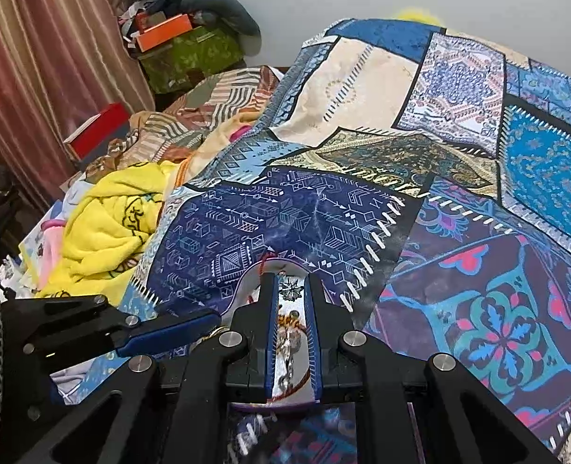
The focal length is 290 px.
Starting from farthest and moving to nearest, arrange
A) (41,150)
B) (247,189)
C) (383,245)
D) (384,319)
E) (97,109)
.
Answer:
(97,109) → (41,150) → (247,189) → (383,245) → (384,319)

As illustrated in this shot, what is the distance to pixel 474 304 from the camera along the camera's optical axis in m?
0.16

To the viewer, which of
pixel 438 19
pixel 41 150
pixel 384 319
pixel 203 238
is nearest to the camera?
pixel 384 319

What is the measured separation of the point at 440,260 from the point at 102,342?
0.697 ft

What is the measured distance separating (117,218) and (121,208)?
0.02m

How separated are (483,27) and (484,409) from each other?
1360 millimetres

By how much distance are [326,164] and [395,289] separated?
14.1 centimetres

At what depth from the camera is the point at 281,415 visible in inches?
6.24

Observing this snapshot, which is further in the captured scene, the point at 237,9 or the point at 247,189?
the point at 237,9

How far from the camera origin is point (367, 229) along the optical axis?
20.7 centimetres

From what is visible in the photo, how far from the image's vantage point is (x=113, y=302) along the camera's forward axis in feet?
1.16

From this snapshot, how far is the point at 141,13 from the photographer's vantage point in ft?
3.58

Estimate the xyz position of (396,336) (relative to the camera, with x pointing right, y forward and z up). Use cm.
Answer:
(7.1, 16.9, -6.8)

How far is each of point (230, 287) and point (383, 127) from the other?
32.8 centimetres

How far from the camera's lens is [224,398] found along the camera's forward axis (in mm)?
64

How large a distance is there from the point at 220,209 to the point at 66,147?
3.551 ft

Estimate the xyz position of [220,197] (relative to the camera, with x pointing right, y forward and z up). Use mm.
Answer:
(-63, 277, 33)

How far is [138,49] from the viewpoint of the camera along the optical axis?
1214 mm

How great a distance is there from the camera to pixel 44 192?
1.23 meters

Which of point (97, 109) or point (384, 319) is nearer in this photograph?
point (384, 319)

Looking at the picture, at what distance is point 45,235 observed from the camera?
0.52 meters

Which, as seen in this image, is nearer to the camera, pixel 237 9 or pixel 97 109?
pixel 237 9

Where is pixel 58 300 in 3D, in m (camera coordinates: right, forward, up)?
(-0.129, 0.126, -0.042)
